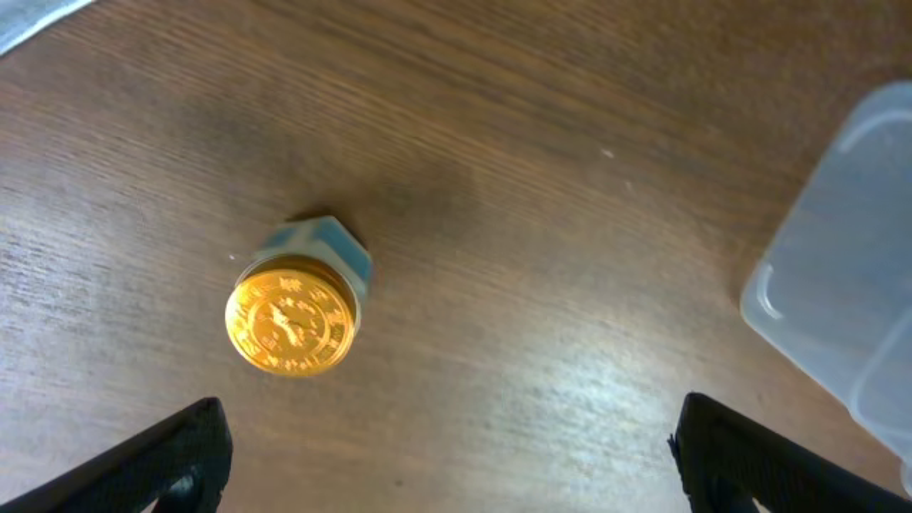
- farther object (the small bottle at [292, 311] | the container at [828, 292]): The container
- object width the small bottle at [292, 311]: 1.5 inches
- the small bottle at [292, 311] major axis length: 2.3 inches
